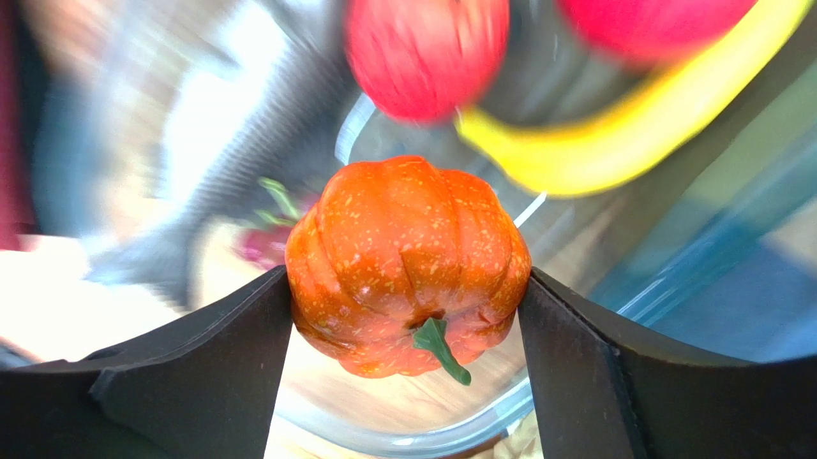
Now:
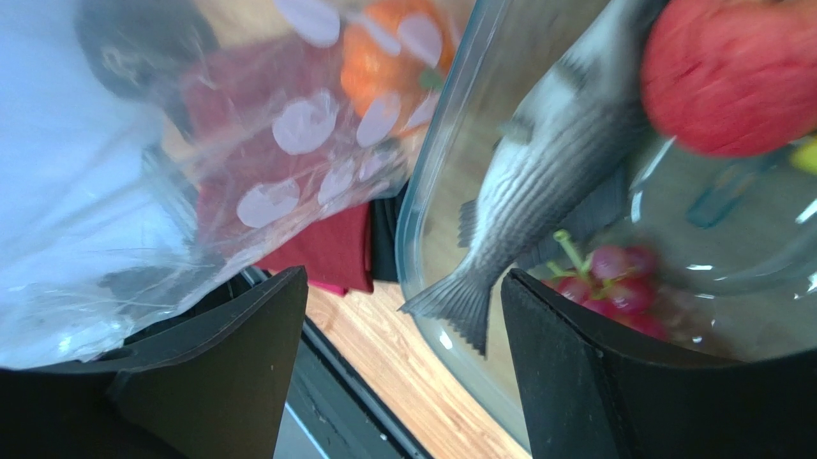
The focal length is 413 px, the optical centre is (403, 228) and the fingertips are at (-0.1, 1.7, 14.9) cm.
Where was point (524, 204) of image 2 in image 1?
[229, 150]
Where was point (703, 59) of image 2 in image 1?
[389, 29]
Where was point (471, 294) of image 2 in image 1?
[176, 253]
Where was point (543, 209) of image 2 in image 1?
[252, 156]
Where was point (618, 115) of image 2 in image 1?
[324, 66]
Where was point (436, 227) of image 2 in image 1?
[124, 165]
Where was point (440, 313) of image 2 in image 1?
[140, 277]
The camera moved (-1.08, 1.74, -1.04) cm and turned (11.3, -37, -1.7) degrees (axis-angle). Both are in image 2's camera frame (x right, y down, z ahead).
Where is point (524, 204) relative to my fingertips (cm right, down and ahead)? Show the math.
Match in image 1: (229, 150)
Lens distortion: small
Without the rotation = (229, 150) rotated by (-11.3, 37, 1.7) degrees = (510, 236)
Parallax in y = 236 − 204 = 32 px
Pixels from centre = 236 − 228 = 8 px
Depth = (focal length × move down − pixels from centre × move ahead) ÷ parallax = (413 × 1.74 − 8 × (-1.04)) ÷ 32 = (718.62 − (-8.32)) ÷ 32 = 726.94 ÷ 32 = 22.7 cm
Right of the camera = (x − centre x) × depth ÷ focal length = (524 − 403) × 22.7 ÷ 413 = 6.7 cm
Down from the camera = (y − centre y) × depth ÷ focal length = (204 − 228) × 22.7 ÷ 413 = -1.3 cm
From the fingertips = (right, down, depth) − fingertips = (6.7, -1.3, 22.7) − (-0.1, 1.7, 14.9) = (6.8, -3.0, 7.8) cm
Between the fingers? no
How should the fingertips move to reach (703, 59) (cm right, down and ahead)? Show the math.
Match in image 1: (389, 29)
Lens distortion: small
Without the rotation = (389, 29) rotated by (-11.3, 37, 1.7) degrees = (688, 97)
Parallax in y = 97 − 59 = 38 px
Pixels from centre = 97 − 228 = -131 px
Depth = (focal length × move down − pixels from centre × move ahead) ÷ parallax = (413 × 1.74 − (-131) × (-1.04)) ÷ 38 = (718.62 − 136.24) ÷ 38 = 582.38 ÷ 38 = 15.3 cm
Right of the camera ≈ 11.3 cm
Down from the camera ≈ -6.3 cm
From the fingertips = (right, down, depth) − fingertips = (11.3, -6.3, 15.3) − (-0.1, 1.7, 14.9) = (11.4, -8.0, 0.4) cm
Between the fingers? no
